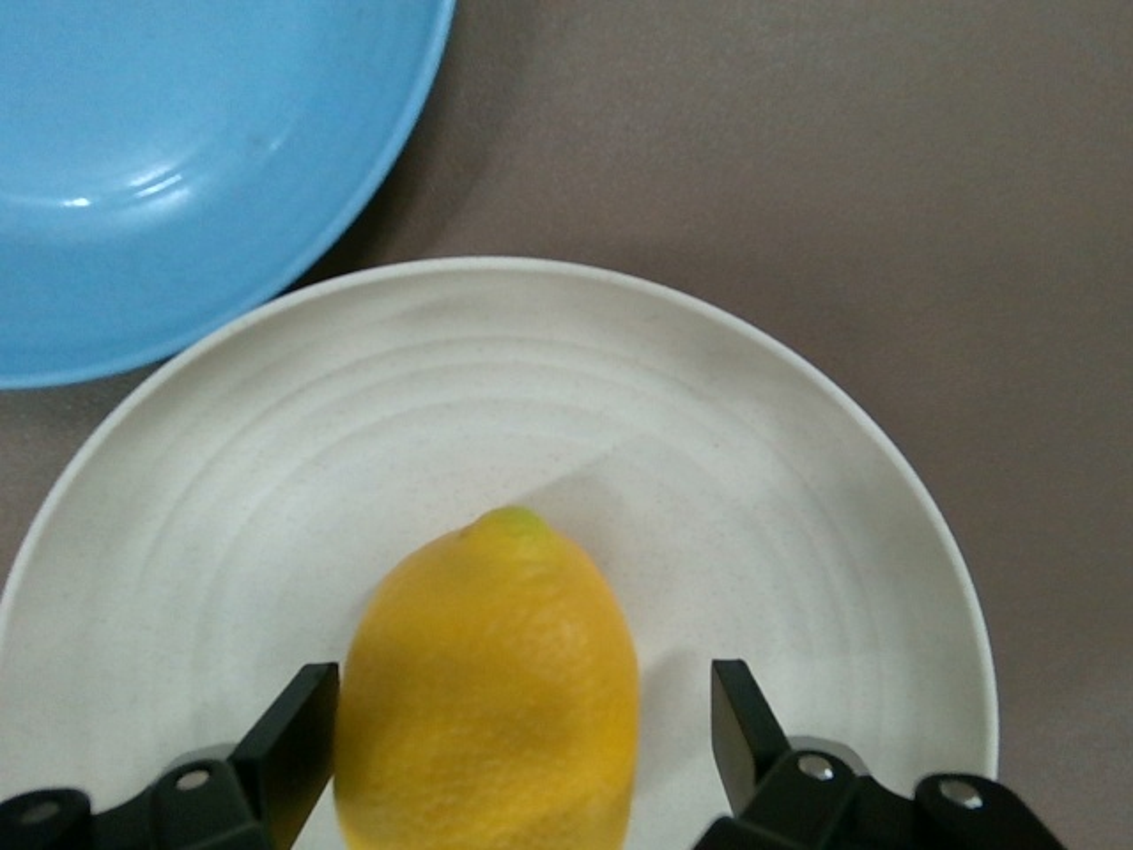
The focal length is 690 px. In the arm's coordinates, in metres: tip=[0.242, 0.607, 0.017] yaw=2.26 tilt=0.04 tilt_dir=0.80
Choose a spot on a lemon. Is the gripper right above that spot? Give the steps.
Lemon: pixel (485, 730)
Spot straight below the gripper: (525, 677)
Error right in the image ≈ -0.005 m
Error up in the image ≈ 0.009 m (measured parallel to the ground, though from here the point appears below the landing spot)
Image right, in the arm's axes = (cos(yaw), sin(yaw)) = (cos(2.26), sin(2.26)) = (-0.636, 0.772)
Image up, in the arm's axes = (-sin(yaw), cos(yaw)) = (-0.772, -0.636)
Move = error right × image right + error up × image up = -0.005 × (-0.636, 0.772) + 0.009 × (-0.772, -0.636) = (-0.004, -0.010) m
New position = tip + move = (0.242, 0.607) + (-0.004, -0.010) = (0.238, 0.597) m
Distance to move = √((-0.004)² + (-0.010)²) = 0.011 m
Lined up (within 0.02 m)? 0.011 < 0.02, so yes
